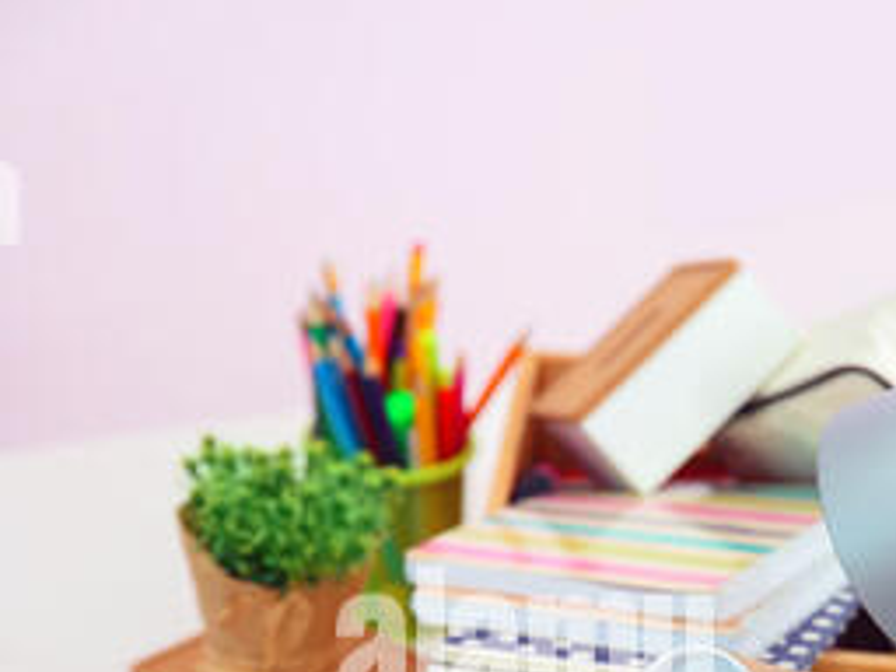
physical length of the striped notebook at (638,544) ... 0.22 meters
